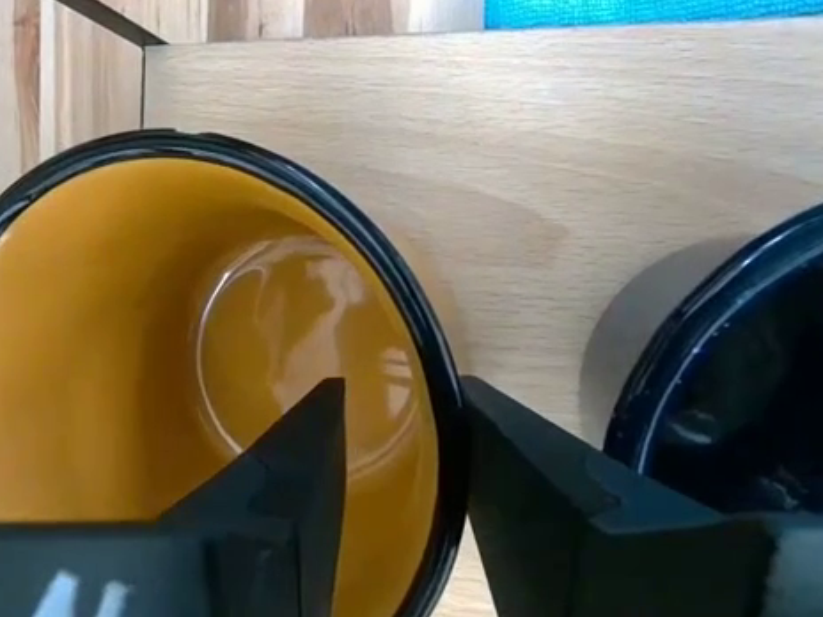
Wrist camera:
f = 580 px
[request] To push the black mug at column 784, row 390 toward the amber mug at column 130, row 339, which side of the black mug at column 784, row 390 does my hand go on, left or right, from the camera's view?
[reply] right
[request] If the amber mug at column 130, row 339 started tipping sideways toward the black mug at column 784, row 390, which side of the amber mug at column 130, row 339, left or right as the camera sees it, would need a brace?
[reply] right
